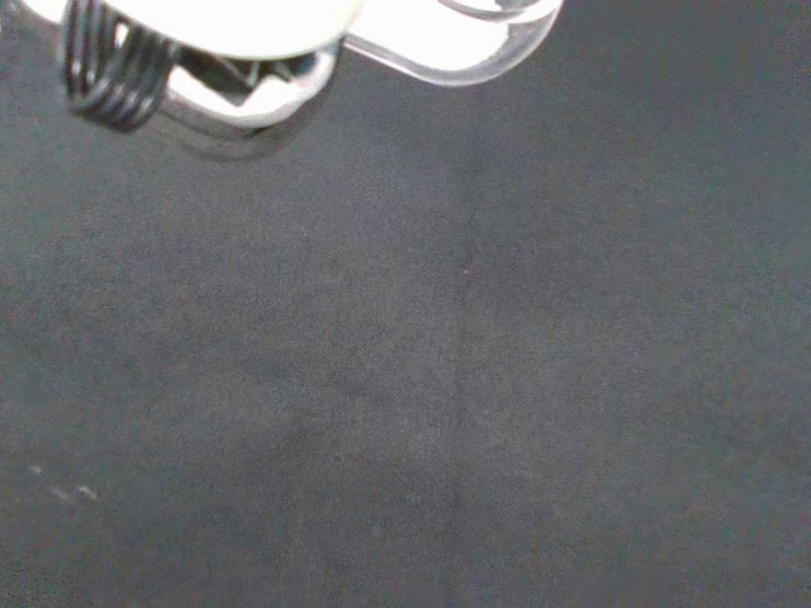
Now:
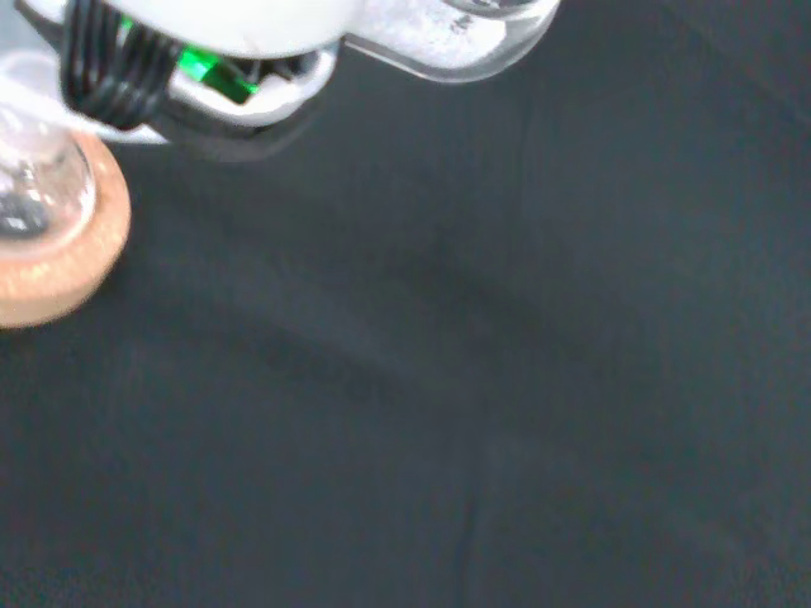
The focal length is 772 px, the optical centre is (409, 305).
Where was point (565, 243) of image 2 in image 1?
[584, 363]
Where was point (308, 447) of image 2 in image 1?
out of view
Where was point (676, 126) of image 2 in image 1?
[770, 100]
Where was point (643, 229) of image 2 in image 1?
[748, 287]
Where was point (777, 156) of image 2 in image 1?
out of view
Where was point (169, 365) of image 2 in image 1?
out of view
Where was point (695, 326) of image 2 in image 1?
out of view
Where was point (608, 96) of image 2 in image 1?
[628, 95]
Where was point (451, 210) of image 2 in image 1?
[324, 377]
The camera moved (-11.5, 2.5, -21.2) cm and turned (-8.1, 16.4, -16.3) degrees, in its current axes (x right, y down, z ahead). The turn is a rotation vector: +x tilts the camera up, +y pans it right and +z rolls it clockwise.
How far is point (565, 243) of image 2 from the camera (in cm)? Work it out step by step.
Same point in image 1: (584, 363)
Lens distortion: small
With the camera's turn undone = (584, 363) rotated by (8.1, -16.4, 16.3) degrees = (355, 269)
Disparity in x = 355 - 565 = -210 px
Pixels from centre = 355 - 409 = -54 px
Depth = (focal length * move right - pixels from centre * move ahead) / disparity = (772 * (-11.5) - (-54) * (-21.2)) / (-210) = (-8878 - 1144.8) / (-210) = -10022.8 / (-210) = 47.7 cm
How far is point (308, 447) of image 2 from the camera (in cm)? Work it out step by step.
Same point in image 1: out of view, so can't triangulate
Depth: about 33.5 cm
